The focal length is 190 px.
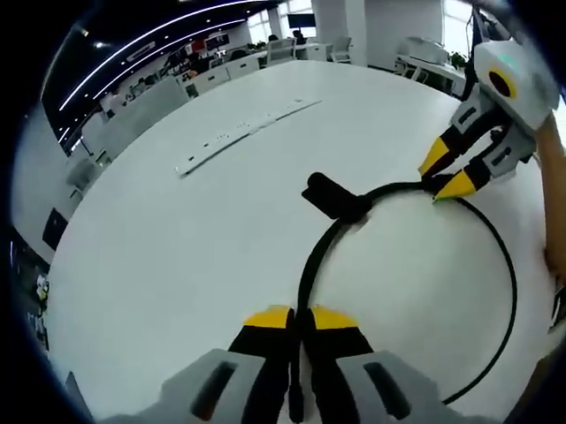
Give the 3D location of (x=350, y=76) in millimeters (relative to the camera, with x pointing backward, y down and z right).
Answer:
(-428, -430, 162)

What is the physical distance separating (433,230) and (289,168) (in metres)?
0.165

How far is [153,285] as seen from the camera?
0.145m

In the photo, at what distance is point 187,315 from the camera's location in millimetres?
126

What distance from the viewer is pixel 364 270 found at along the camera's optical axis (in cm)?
13.2

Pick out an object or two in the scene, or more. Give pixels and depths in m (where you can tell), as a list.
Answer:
- black charging cable [508, 265]
- long white strip [243, 132]: 0.272 m
- round white table [177, 265]: 0.155 m
- black Velcro strap [334, 196]: 0.173 m

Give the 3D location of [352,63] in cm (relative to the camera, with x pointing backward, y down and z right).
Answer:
(-248.9, -292.0, 103.8)

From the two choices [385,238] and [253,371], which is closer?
[253,371]

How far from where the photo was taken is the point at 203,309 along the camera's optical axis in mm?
129

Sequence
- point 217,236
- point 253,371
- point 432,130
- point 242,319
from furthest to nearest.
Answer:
point 432,130
point 217,236
point 242,319
point 253,371

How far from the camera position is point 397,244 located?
138 mm

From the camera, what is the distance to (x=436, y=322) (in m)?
0.095

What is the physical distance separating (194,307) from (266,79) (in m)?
0.657

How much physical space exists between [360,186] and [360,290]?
0.101 m

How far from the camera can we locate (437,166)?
0.148 metres

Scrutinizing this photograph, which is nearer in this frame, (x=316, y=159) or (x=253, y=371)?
(x=253, y=371)

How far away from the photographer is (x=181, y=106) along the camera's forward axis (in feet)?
1.833

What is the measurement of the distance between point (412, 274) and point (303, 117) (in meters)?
0.271
